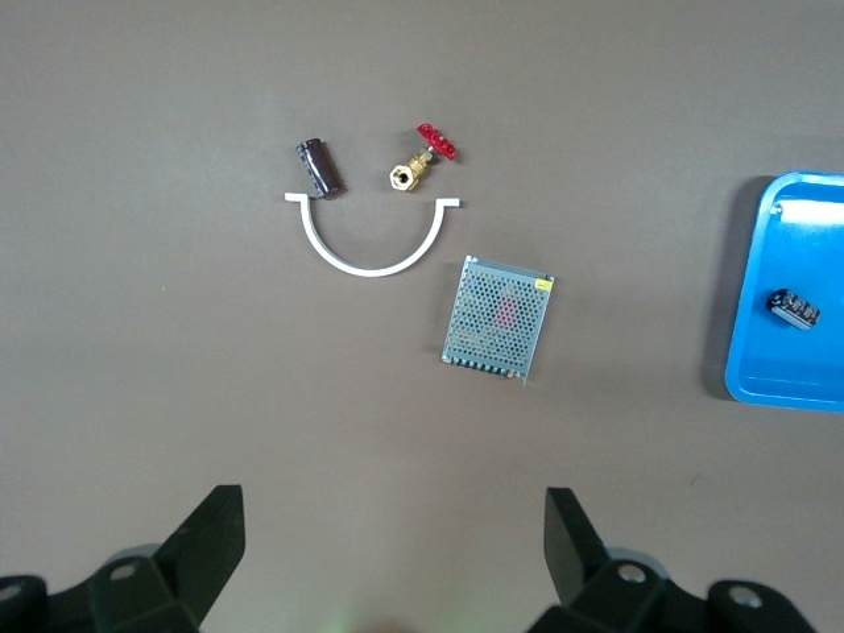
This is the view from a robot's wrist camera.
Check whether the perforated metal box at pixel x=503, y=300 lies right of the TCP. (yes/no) Yes
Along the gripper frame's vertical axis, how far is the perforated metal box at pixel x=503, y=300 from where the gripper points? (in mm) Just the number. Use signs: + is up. 51
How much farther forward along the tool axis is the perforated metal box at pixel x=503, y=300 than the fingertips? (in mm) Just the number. 420
